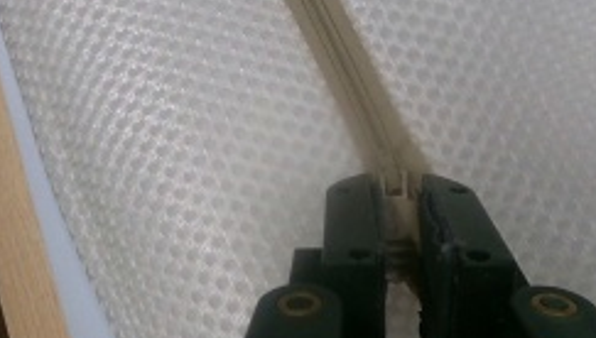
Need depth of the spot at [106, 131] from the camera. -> 13.1 cm.
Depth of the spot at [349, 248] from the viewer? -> 8.0 cm.
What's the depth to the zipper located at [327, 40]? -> 13.3 cm.
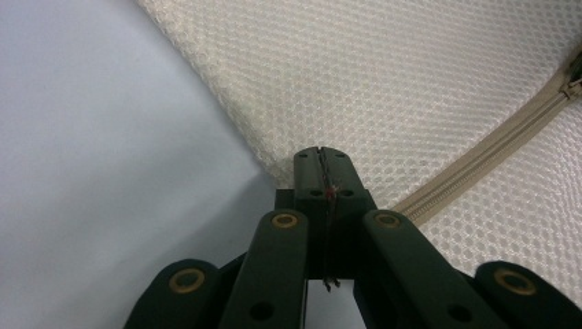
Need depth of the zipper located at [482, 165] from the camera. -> 11.5 cm.
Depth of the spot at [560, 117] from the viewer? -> 13.5 cm.
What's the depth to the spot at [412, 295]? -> 4.8 cm.
